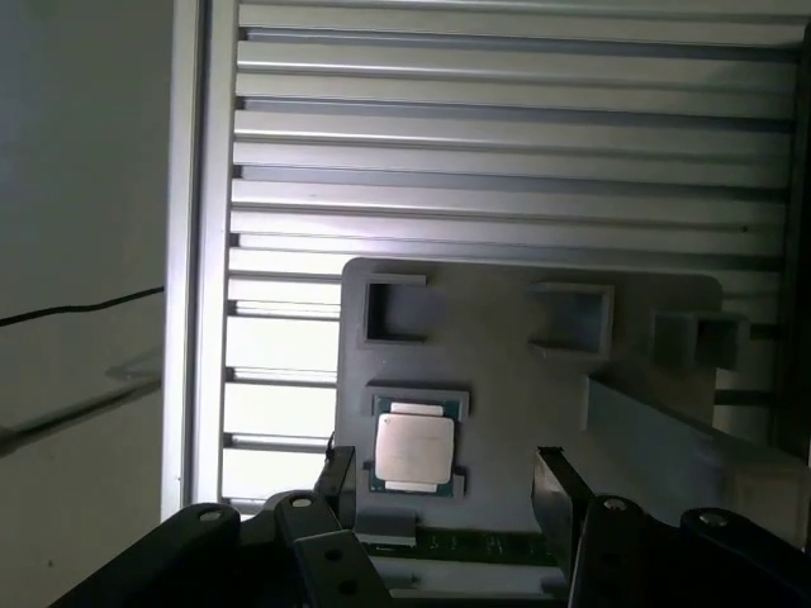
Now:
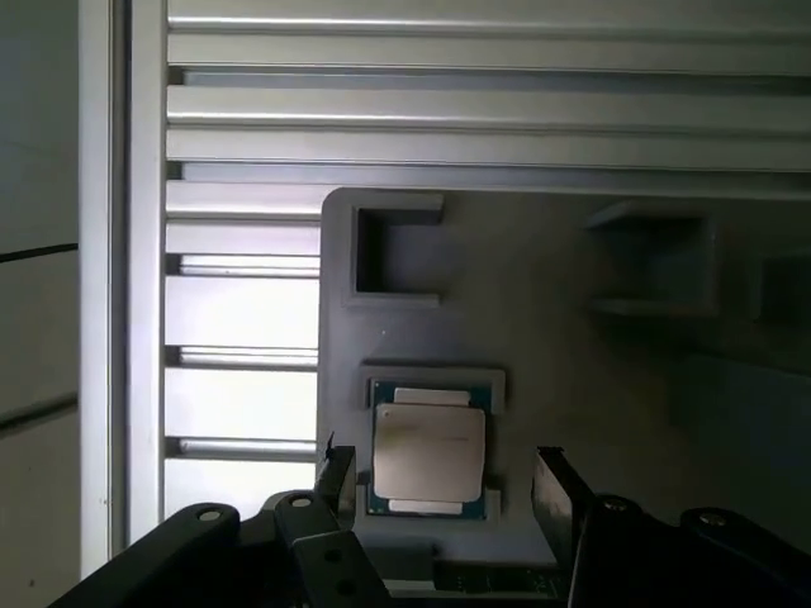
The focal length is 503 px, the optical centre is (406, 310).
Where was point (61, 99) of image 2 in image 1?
[86, 112]
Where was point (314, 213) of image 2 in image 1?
[337, 274]
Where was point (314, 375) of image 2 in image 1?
[335, 391]
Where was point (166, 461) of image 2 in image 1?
[224, 450]
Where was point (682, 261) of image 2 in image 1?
[591, 321]
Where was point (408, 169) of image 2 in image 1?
[405, 244]
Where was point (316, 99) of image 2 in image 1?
[339, 191]
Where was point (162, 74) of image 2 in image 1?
[229, 170]
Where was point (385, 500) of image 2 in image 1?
[383, 481]
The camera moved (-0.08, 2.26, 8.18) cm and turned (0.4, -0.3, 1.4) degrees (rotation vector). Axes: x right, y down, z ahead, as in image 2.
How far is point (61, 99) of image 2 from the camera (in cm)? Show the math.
Same point in image 1: (86, 112)
Lens distortion: small
With the camera's turn undone = (86, 112) rotated by (-0.4, 0.3, -1.4) degrees = (86, 124)
Parallax in x = 86 - 61 = 25 px
Pixels from centre = 86 - 406 = -320 px
Depth = (focal length * move right - pixels from centre * move ahead) / parallax = (503 * (-0.08) - (-320) * 8.18) / 25 = (-40.24 - (-2617.6)) / 25 = 2577.36 / 25 = 103.1 cm
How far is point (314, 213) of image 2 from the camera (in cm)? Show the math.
Same point in image 1: (337, 274)
Lens distortion: small
With the camera's turn undone = (337, 274) rotated by (-0.4, 0.3, -1.4) degrees = (339, 279)
Parallax in y = 279 - 213 = 66 px
Pixels from centre = 279 - 310 = -31 px
Depth = (focal length * move down - pixels from centre * move ahead) / parallax = (503 * 2.26 - (-31) * 8.18) / 66 = (1136.78 - (-253.58)) / 66 = 1390.36 / 66 = 21.1 cm
